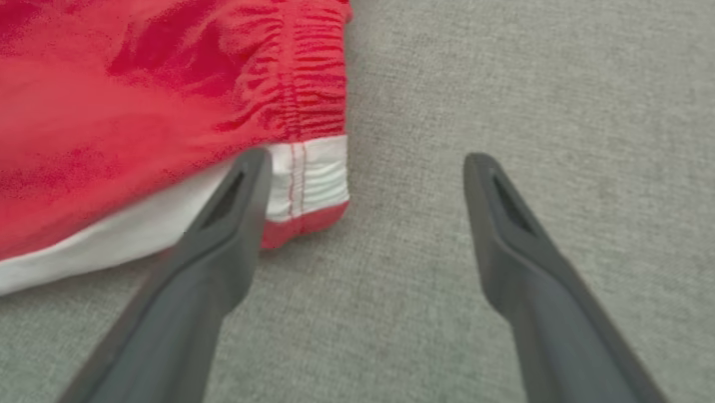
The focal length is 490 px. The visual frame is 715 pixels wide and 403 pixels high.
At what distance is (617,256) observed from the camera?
5.33 inches

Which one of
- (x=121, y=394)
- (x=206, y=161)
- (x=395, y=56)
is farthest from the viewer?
(x=395, y=56)

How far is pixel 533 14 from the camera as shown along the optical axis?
7.96 inches

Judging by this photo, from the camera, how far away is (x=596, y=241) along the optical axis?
0.139 metres

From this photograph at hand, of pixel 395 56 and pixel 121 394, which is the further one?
pixel 395 56

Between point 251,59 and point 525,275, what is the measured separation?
3.57 inches

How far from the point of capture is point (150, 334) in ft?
0.219

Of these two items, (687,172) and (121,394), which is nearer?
(121,394)

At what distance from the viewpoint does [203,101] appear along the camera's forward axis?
15.9 centimetres

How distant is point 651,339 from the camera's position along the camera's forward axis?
12.3cm

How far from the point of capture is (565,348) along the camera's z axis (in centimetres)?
6.8

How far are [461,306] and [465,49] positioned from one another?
107 mm

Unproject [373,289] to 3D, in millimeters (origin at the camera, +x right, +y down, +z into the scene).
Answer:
(5, 23, 137)

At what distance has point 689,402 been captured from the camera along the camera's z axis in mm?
115

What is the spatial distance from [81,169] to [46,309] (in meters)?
0.040

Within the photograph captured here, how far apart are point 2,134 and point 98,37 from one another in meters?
0.061

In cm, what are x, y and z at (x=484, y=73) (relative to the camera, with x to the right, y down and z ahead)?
(4.9, -4.9, 18.1)

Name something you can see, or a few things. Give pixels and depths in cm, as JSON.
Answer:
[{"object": "garment", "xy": [37, 55], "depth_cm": 18.8}]
